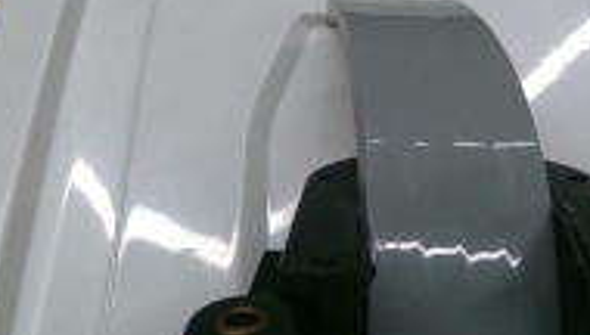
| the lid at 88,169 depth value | 13.9 centimeters. |
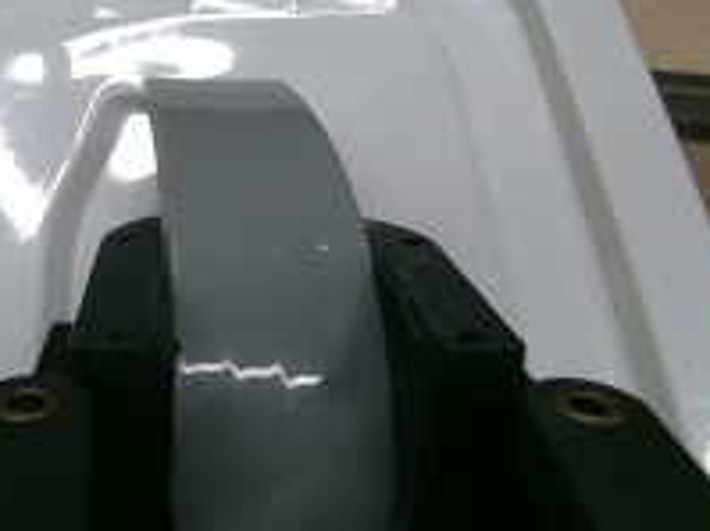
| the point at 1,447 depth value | 6.6 centimeters. |
